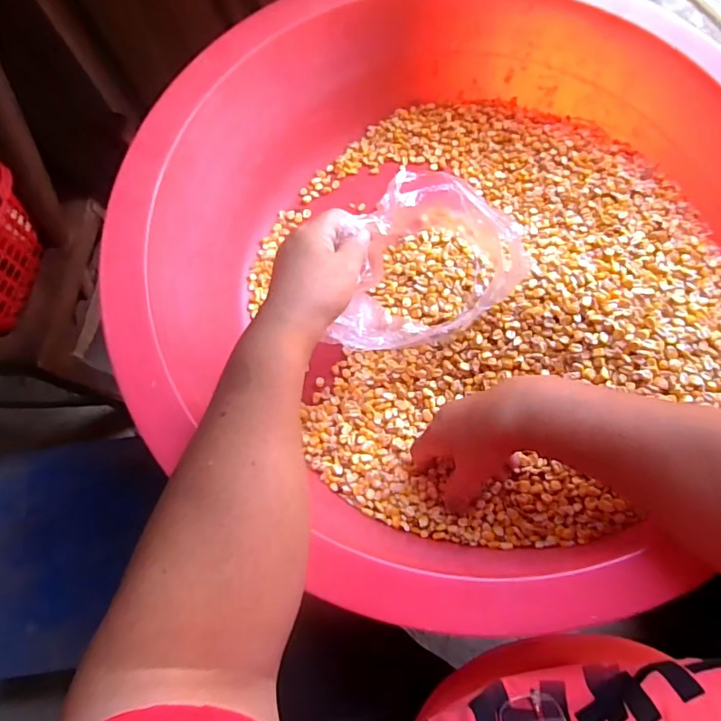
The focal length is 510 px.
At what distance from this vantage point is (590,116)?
1.810 feet

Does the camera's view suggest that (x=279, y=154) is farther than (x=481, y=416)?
Yes

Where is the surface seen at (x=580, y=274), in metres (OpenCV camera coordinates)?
(0.210, -0.082, 0.462)

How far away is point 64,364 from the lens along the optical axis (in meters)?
0.667

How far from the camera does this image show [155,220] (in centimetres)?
45.1

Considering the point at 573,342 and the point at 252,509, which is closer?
the point at 252,509

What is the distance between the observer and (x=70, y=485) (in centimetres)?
83.1

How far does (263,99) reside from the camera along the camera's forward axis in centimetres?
51.9

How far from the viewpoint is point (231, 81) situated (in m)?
0.484

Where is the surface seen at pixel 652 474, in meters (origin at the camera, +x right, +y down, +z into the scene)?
(0.192, 0.074, 0.317)

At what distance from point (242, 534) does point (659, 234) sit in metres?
0.447

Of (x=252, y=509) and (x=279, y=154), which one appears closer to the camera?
(x=252, y=509)

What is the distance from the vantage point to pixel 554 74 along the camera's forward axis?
54.6 cm

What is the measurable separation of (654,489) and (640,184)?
340 millimetres

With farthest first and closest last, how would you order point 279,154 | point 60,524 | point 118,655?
1. point 60,524
2. point 279,154
3. point 118,655

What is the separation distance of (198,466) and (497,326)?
29.9cm

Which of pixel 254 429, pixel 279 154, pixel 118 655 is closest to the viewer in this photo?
pixel 118 655

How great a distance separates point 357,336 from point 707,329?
0.303m

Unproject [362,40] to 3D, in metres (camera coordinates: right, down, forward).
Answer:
(0.005, -0.331, 0.524)

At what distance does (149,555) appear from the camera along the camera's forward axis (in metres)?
0.297

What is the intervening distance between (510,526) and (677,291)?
25.5 cm

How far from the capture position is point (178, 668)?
10.44 inches

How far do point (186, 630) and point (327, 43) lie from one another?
51.6 cm
